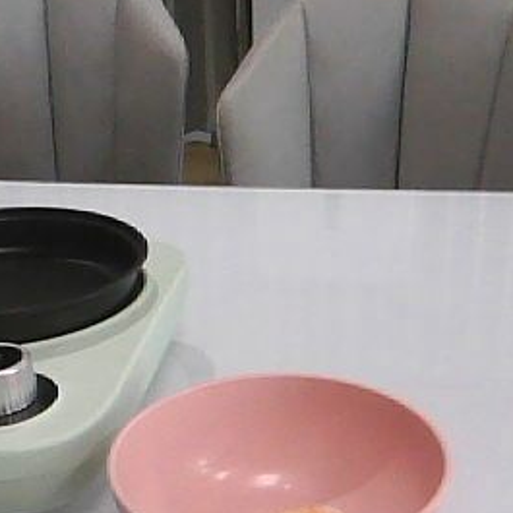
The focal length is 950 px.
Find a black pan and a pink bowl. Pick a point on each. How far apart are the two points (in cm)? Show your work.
Black pan: at (8, 273), depth ≈ 55.6 cm
Pink bowl: at (237, 452), depth ≈ 42.1 cm
Offset in the image plane ≈ 16.3 cm
Depth offset = 55.6 − 42.1 = 13.5 cm
Distance = √(offset in the image plane² + depth offset²) = √(16.3² + 13.5²) = 21.2 cm
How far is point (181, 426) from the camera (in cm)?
40.7
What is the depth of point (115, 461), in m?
0.360
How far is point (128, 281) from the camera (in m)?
0.488
